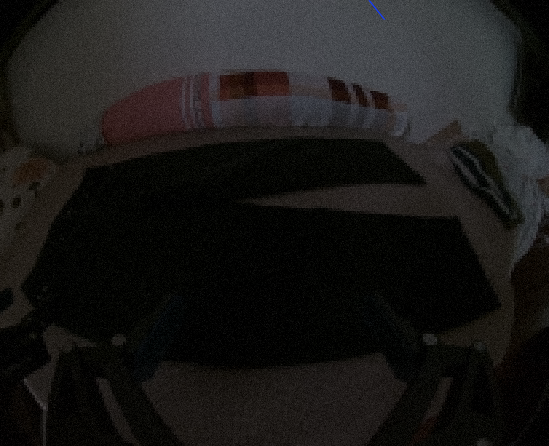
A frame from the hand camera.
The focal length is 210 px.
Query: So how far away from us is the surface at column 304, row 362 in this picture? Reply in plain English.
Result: 0.160 m.
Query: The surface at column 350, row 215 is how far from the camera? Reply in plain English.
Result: Depth: 0.281 m.
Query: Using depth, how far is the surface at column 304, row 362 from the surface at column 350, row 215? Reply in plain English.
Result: That's roughly 0.201 m.
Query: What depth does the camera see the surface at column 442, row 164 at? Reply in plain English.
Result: 0.495 m.
